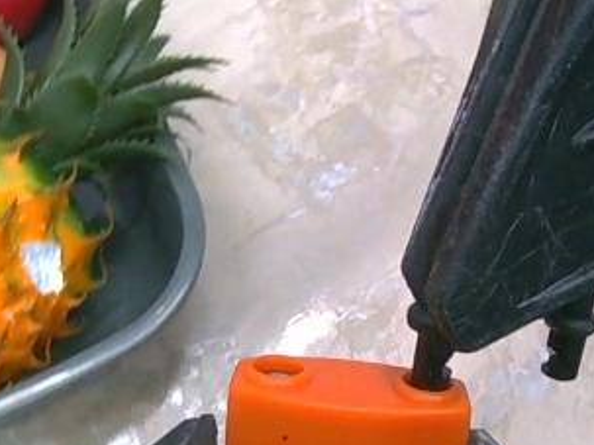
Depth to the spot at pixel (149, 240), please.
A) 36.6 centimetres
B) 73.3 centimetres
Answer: A) 36.6 centimetres
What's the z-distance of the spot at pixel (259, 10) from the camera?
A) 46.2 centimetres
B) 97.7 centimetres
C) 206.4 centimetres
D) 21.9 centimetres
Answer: A) 46.2 centimetres
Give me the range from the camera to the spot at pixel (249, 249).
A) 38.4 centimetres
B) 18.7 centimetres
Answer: A) 38.4 centimetres
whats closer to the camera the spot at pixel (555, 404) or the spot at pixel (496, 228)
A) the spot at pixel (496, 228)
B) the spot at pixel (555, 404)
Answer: A) the spot at pixel (496, 228)
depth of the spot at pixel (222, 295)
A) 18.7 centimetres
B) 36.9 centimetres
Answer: B) 36.9 centimetres
